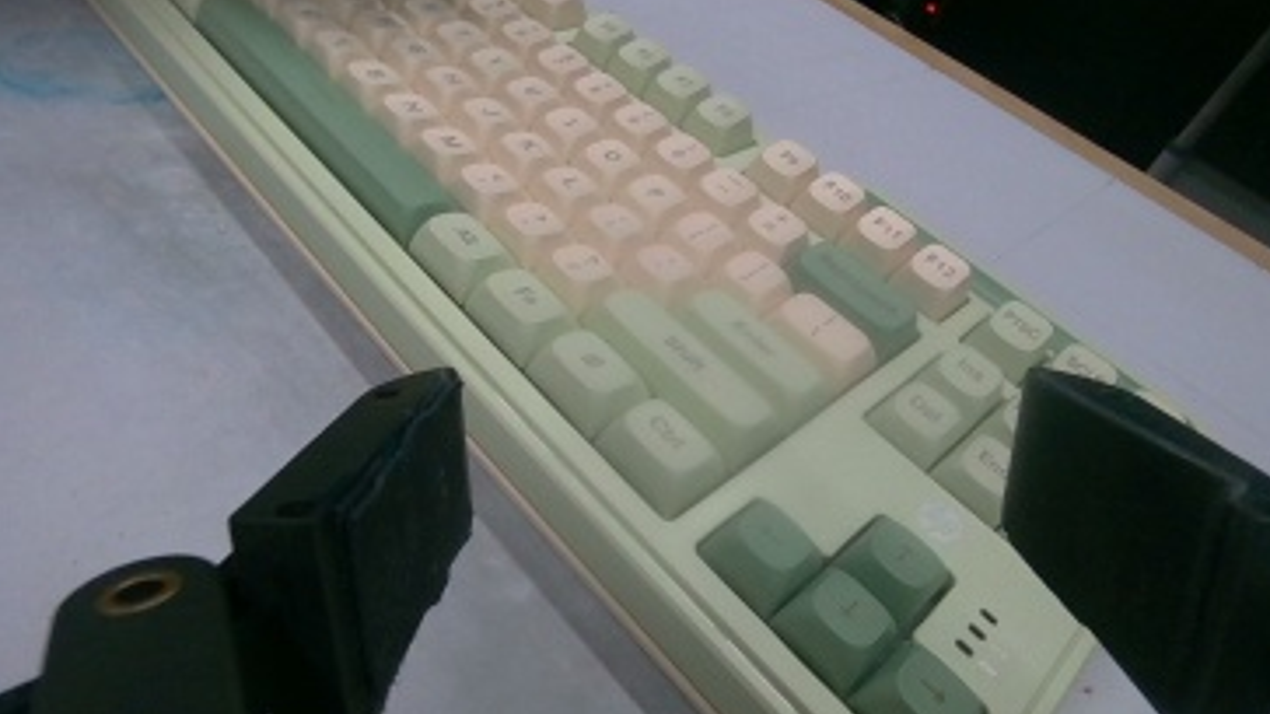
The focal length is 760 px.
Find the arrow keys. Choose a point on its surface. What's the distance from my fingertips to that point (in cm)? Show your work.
Where the fingertips would meet: at (737, 436), depth ≈ 11.2 cm
Arrow keys: at (865, 617), depth ≈ 13.6 cm
Forward = object depth − fingertip depth = 13.6 − 11.2 = 2.4 cm
Right of the fingertips ≈ 2.5 cm
Down from the fingertips ≈ 3.4 cm
Distance = √(forward² + right² + down²) = √(2.4² + 2.5² + 3.4²) = 4.9 cm
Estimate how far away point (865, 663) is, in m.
0.133
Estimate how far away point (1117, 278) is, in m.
0.321
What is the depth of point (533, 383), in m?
0.165
